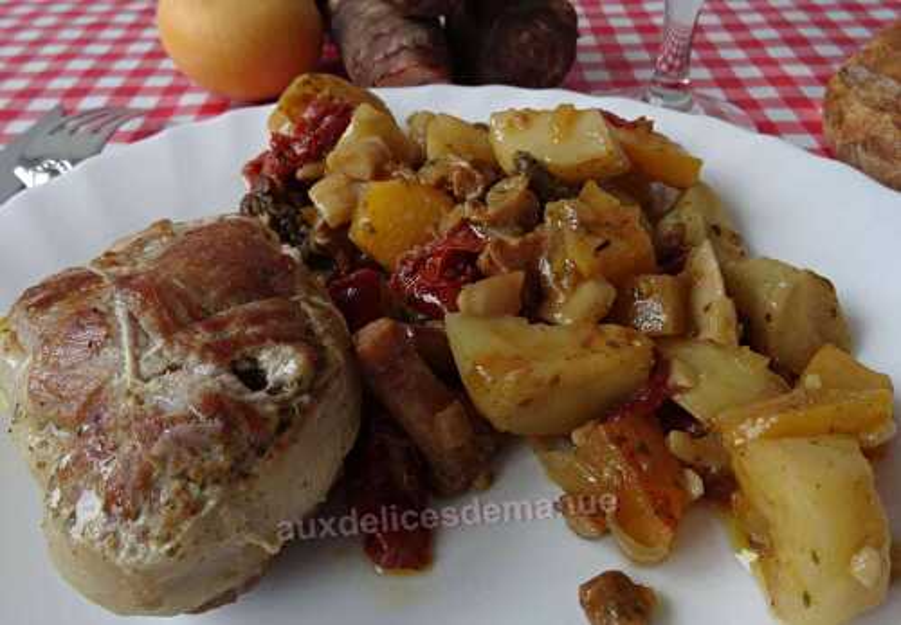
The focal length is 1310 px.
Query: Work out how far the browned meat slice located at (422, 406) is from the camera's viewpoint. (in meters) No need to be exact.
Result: 0.29 m
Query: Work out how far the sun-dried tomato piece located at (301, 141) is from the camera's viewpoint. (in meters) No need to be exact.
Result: 0.35 m
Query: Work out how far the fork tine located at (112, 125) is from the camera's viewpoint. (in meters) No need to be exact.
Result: 0.42 m
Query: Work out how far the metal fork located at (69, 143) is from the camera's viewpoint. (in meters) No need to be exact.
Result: 0.40 m
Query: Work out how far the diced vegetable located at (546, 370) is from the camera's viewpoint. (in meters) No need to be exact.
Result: 0.29 m
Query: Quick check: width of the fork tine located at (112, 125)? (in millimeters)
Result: 5 mm
